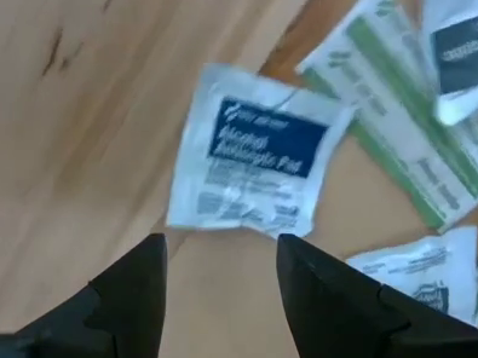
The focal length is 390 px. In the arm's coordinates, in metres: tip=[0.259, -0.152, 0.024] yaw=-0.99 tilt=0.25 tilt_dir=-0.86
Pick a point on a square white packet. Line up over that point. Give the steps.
Square white packet: pixel (251, 166)
Spot straight below the gripper: (209, 231)
Error right in the image ≈ 0.013 m
Error up in the image ≈ 0.021 m
Image right, in the arm's axes = (cos(yaw), sin(yaw)) = (cos(-0.99), sin(-0.99)) = (0.549, -0.836)
Image up, in the arm's axes = (-sin(yaw), cos(yaw)) = (0.836, 0.549)
Move = error right × image right + error up × image up = 0.013 × (0.549, -0.836) + 0.021 × (0.836, 0.549) = (0.025, 0.001) m
Target = tip + move = (0.259, -0.152) + (0.025, 0.001) = (0.284, -0.151) m
Distance to move = √(0.025² + 0.001²) = 0.025 m
Lined up before moving (within 0.02 m)? 0.025 ≥ 0.02, so no
